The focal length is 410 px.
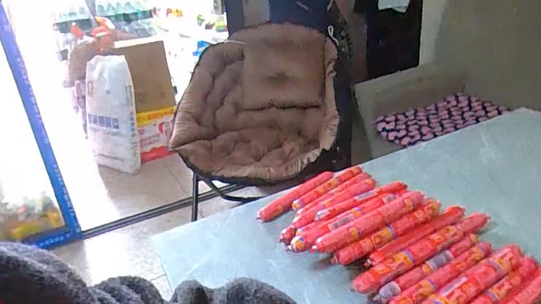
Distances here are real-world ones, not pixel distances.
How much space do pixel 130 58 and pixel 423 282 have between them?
7.062 ft

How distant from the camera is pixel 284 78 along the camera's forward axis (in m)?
1.623

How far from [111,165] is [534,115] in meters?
2.355

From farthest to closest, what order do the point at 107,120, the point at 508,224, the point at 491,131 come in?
the point at 107,120 → the point at 491,131 → the point at 508,224

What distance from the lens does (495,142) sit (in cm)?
67.8

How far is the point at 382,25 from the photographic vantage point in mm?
1487

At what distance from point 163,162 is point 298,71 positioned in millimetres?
1340

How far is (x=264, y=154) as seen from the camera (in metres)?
1.631

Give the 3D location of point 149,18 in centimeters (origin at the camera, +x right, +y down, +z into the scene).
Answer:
(-65.5, -72.3, 219.7)

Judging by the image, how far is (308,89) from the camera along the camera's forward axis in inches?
63.43

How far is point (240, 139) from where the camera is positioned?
167.6 centimetres

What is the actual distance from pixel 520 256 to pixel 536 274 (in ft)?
0.078

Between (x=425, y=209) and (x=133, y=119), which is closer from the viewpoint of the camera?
(x=425, y=209)

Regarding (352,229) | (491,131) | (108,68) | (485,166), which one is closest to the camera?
(352,229)

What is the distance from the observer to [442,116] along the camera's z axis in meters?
1.366

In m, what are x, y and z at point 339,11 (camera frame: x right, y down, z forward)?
(0.245, -0.499, 1.473)

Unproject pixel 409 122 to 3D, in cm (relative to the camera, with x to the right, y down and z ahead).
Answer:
(45.6, -9.7, 135.8)

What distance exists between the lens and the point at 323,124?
1522 mm

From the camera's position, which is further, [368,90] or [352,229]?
[368,90]

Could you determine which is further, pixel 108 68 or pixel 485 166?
pixel 108 68

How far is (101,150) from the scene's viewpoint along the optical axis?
2.494 metres

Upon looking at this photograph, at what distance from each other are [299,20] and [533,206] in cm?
114.2

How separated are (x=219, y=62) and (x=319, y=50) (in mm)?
387
